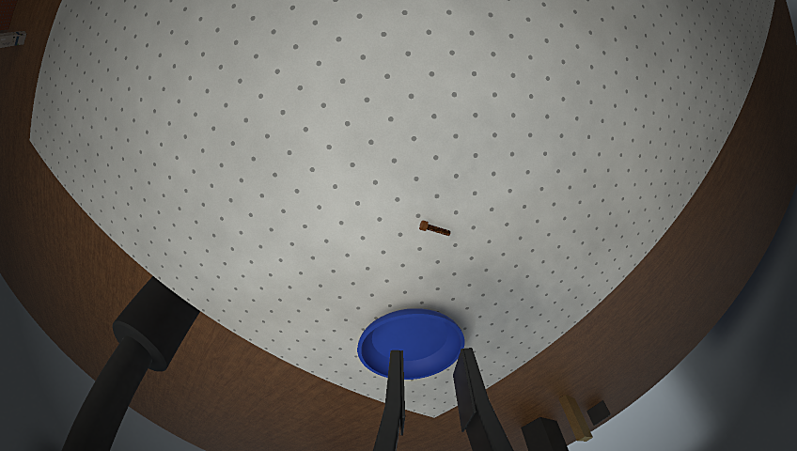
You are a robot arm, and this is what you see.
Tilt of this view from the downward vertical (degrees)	27
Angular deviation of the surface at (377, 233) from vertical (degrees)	90
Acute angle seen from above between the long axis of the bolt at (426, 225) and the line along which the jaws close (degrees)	18
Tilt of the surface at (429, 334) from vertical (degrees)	90
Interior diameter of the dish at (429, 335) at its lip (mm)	83
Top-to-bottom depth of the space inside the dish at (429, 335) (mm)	14
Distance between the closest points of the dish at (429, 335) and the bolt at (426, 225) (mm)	60
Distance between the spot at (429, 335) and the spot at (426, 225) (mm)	107
